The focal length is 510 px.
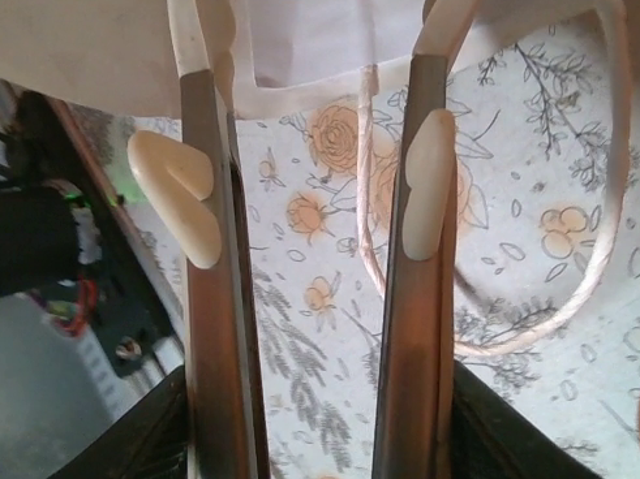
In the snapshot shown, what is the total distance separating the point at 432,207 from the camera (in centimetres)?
7.8

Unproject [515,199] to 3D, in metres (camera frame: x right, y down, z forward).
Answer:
(0.065, -0.013, 0.170)

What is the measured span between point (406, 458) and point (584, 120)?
124mm

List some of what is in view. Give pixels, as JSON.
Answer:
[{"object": "paper bag", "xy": [46, 4]}, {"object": "cord handle", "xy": [579, 290]}]

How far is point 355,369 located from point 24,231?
0.20 meters

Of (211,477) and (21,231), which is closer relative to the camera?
(211,477)

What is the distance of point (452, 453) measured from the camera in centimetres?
8.0

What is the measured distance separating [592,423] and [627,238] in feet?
0.21

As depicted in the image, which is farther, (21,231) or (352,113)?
(21,231)

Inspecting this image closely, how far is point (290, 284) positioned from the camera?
240 millimetres

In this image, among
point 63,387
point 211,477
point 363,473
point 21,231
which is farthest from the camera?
point 63,387

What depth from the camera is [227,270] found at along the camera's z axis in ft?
0.27

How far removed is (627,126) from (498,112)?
0.04m

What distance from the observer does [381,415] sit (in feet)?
0.25

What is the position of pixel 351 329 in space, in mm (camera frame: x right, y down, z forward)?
(13, 39, 223)

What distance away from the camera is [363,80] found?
19.1cm

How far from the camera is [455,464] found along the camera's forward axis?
8.0 centimetres

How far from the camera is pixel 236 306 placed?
0.08 metres
